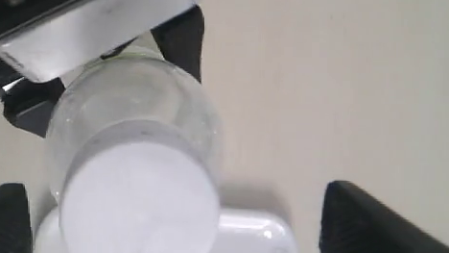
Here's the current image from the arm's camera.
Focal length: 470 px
jaw alignment to the cap at x=137, y=205 (cm): 1.0 left and 0.9 up
